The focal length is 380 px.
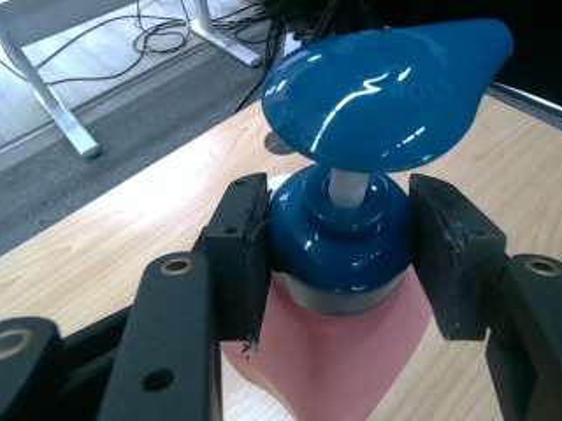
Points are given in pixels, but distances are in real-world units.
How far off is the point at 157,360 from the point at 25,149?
1.720 meters

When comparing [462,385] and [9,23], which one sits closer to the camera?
[462,385]

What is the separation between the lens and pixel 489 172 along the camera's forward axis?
40.8 centimetres

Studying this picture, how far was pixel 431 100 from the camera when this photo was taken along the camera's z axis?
0.178ft

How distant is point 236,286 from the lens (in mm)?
78

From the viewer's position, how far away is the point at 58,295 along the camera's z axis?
37.7cm

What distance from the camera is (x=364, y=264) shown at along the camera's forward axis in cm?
8.2

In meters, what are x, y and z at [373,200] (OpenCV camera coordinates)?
(0.020, -0.002, 0.080)

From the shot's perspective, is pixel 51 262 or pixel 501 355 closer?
pixel 501 355

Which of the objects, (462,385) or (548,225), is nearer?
(462,385)

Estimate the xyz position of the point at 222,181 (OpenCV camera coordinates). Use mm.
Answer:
(-65, -33, 441)

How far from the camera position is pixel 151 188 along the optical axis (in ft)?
1.465

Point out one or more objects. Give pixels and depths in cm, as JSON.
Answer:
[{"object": "pink pump bottle", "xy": [329, 349], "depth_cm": 9.8}]

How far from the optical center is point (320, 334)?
9.6cm

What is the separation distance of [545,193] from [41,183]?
1.482 metres

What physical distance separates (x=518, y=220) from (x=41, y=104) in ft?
5.937

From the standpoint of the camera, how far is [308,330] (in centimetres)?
9.7

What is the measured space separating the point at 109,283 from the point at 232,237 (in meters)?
0.346
